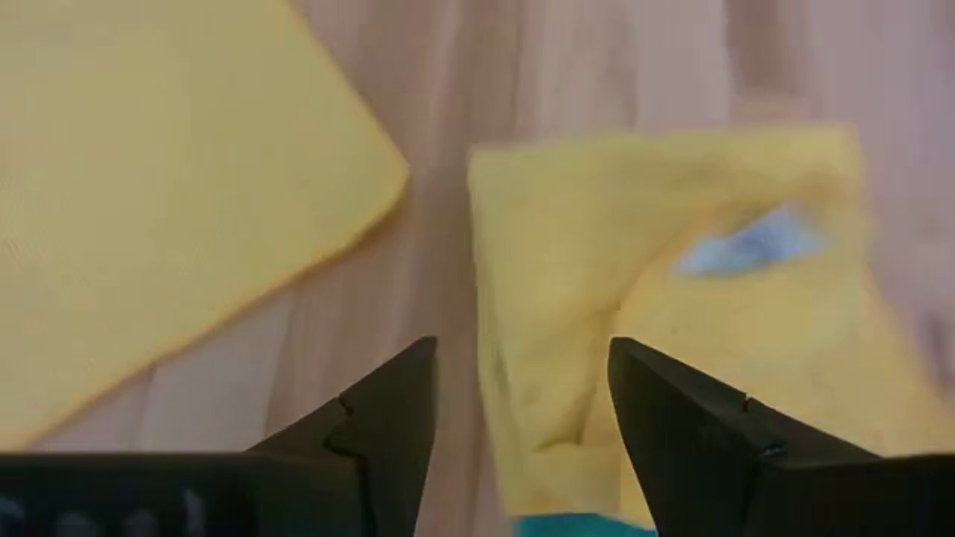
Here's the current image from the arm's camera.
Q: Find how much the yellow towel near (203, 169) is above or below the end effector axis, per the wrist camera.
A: A correction of 2.5 centimeters up.
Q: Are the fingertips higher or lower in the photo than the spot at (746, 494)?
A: In the photo, the fingertips appear higher than the spot at (746, 494).
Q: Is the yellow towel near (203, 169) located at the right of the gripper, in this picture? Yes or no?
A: no
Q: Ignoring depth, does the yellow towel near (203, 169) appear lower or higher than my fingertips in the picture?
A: In the picture, the yellow towel near (203, 169) appears higher than the fingertips.
